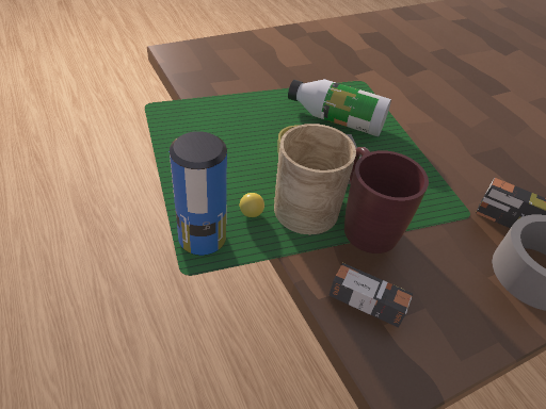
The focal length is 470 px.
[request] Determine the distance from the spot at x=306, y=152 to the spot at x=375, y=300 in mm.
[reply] 193 mm
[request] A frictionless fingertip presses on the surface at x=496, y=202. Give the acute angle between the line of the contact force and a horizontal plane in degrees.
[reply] 0 degrees
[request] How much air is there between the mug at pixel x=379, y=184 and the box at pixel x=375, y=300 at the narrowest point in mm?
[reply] 46 mm
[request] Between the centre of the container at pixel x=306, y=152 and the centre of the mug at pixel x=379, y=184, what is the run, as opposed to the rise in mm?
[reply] 82 mm
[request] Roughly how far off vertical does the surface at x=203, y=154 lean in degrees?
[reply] 90 degrees
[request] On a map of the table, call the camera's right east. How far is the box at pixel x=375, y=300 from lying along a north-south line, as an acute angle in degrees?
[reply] 68 degrees
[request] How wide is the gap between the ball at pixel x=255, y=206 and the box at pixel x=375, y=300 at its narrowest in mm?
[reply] 116 mm
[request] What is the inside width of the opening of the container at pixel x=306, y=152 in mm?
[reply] 75 mm
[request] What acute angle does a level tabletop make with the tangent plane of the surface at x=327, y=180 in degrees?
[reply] 90 degrees
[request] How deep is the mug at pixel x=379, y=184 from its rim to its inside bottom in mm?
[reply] 88 mm
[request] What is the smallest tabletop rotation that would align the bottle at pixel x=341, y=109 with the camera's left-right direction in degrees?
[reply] 24 degrees
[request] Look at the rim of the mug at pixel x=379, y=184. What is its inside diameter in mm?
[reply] 69 mm
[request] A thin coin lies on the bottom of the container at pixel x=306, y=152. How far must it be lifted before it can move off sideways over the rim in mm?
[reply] 97 mm
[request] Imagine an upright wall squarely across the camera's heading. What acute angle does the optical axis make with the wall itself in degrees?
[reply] 44 degrees
